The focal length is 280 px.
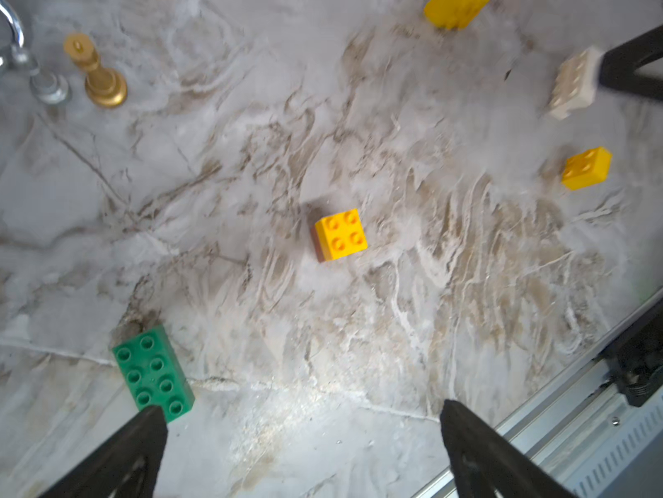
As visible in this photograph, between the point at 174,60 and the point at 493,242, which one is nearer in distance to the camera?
the point at 174,60

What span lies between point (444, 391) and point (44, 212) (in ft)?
1.227

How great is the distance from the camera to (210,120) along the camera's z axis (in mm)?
237

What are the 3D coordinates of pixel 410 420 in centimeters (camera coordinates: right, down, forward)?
(7.3, 15.2, 26.9)

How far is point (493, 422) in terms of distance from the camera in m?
0.299

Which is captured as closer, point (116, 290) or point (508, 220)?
point (116, 290)

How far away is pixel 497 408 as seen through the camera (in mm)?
303

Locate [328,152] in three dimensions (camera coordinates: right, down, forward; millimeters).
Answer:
(-4, -86, 271)

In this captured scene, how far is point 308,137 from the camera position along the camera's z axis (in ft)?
0.873

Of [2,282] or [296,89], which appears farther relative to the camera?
[296,89]

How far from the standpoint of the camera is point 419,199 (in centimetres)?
29.9

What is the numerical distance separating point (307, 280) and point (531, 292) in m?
0.257

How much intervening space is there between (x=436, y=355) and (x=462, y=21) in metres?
0.334

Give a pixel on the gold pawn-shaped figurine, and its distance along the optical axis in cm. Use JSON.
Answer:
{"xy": [97, 72], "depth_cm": 18.8}

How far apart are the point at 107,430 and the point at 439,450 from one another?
28.9cm

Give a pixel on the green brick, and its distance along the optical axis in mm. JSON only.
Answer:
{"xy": [153, 374], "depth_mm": 185}

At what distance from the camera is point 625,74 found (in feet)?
0.544

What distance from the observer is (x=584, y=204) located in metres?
0.375

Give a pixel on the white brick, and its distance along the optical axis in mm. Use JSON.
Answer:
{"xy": [572, 84], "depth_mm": 356}

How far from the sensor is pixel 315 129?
0.883 ft
